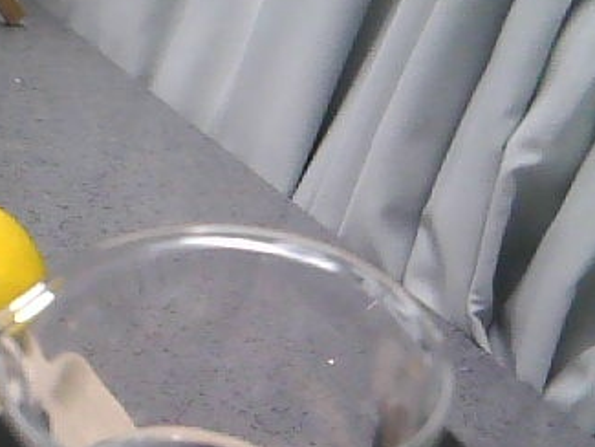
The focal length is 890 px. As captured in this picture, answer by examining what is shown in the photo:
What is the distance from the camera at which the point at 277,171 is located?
75.0 centimetres

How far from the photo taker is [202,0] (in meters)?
0.801

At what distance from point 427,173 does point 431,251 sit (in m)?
0.059

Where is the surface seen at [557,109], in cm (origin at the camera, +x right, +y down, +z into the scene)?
(16.1, -7.1, 58.0)

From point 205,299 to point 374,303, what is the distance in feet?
0.077

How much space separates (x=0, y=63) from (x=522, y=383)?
1.585 feet

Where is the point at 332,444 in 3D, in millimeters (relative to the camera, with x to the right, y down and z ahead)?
(5, 30, 122)

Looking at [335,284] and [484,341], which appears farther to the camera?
[484,341]

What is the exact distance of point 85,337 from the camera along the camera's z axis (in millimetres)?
113

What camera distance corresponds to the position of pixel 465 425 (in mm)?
559

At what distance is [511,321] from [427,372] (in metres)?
0.559

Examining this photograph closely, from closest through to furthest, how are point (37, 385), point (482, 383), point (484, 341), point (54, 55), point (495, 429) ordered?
point (37, 385)
point (495, 429)
point (482, 383)
point (484, 341)
point (54, 55)

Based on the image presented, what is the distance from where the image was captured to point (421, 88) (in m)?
0.647

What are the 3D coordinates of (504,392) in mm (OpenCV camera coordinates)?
(137, 113, 614)

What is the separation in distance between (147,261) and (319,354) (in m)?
0.026

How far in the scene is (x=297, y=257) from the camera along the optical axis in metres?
0.119

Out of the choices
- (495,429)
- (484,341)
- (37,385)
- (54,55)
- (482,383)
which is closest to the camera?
(37,385)

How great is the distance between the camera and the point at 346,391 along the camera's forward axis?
0.118 metres

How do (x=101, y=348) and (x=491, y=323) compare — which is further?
(x=491, y=323)

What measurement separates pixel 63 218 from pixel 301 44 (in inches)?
10.01

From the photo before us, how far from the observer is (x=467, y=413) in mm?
572

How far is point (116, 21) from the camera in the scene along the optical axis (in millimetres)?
842

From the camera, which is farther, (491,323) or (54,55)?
(54,55)
